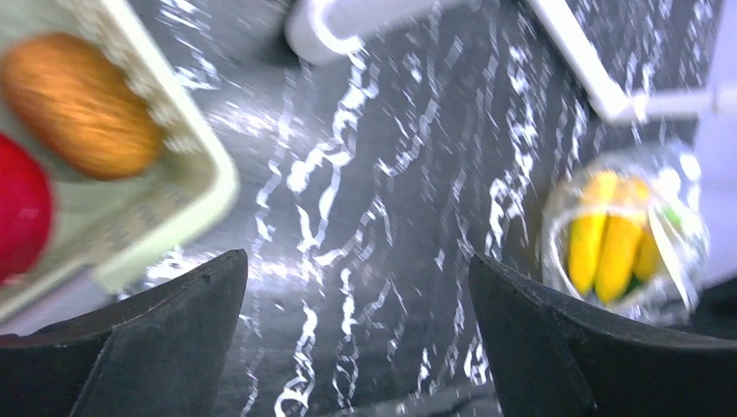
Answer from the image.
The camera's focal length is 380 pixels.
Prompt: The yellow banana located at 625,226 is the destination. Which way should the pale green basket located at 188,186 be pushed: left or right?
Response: right

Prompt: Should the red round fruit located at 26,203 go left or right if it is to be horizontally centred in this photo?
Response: right

